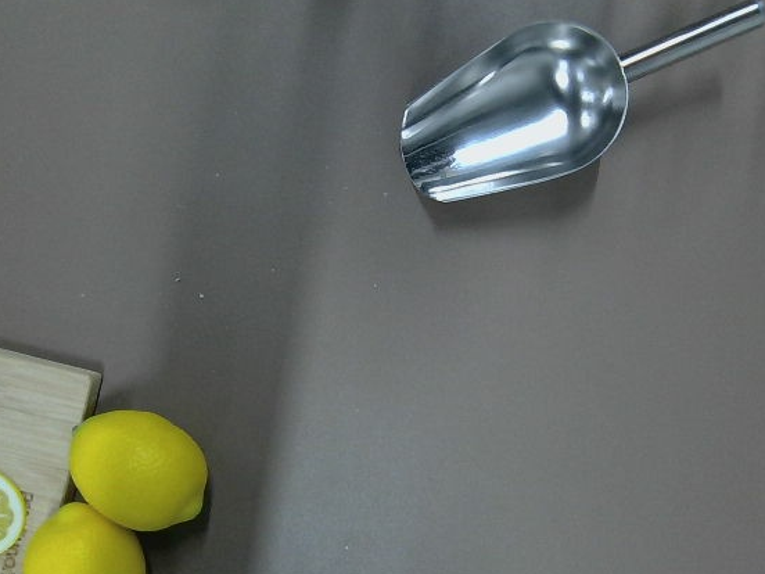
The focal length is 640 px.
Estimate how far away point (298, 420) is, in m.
0.440
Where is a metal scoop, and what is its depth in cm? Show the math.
Pixel: (532, 110)
Endpoints: (545, 22), (615, 137)
Apparent size = √((615 − 545)² + (137 − 22)²) = 135 px
Actual size ≈ 8.6 cm
Distance from the camera = focal length × actual size / apparent size = 640 × 8.6 / 135 = 40.8 cm
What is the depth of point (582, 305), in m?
0.447
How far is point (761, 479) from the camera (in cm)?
45.0
